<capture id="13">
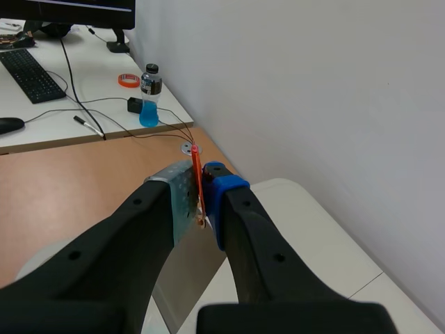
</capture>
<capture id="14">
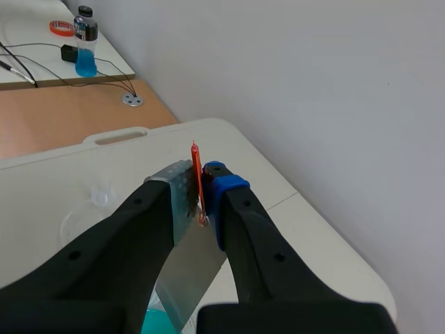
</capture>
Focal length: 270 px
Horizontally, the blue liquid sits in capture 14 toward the left.
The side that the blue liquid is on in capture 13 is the left.
